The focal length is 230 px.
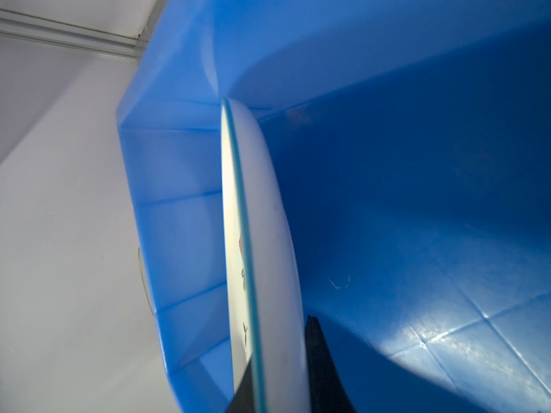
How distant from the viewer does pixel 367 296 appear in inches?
5.70

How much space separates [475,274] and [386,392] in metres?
0.092

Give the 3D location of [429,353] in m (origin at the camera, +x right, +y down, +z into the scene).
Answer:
(0.082, 0.073, 0.121)

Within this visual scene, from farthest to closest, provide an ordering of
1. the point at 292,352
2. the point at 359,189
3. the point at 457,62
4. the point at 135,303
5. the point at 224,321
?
the point at 135,303
the point at 224,321
the point at 359,189
the point at 457,62
the point at 292,352

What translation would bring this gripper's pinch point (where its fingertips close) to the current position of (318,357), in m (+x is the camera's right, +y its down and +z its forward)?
(0.008, -0.005, -0.025)

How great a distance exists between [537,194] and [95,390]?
2.792 feet

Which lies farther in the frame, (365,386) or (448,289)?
(365,386)

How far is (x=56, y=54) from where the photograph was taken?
0.479m

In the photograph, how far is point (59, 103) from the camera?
1.610ft

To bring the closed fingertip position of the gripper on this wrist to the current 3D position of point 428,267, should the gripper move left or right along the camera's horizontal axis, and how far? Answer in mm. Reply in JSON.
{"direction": "right", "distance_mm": 72}

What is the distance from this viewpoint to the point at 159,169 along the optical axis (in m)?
0.217

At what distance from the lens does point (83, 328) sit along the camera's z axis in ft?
1.863

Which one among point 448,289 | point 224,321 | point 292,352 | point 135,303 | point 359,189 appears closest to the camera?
point 292,352

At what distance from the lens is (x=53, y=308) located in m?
0.531

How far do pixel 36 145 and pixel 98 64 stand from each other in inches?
7.81

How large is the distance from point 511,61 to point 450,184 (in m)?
0.046

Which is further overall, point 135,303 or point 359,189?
point 135,303

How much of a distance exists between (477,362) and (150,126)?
0.257m

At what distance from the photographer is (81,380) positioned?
58.0cm

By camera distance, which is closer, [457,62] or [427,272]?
[457,62]

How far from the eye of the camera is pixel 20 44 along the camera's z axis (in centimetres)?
44.9

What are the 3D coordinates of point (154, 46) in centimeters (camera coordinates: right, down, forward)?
(-4.9, -6.2, 9.6)

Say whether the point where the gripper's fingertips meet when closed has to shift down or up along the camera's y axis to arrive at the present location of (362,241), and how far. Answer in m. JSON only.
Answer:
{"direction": "up", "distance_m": 0.027}

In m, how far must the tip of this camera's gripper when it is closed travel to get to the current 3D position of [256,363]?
0.036

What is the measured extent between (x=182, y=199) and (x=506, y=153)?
23.2cm

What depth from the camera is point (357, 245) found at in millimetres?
144

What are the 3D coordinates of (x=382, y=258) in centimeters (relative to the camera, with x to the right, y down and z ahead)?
(6.3, 2.8, 13.2)
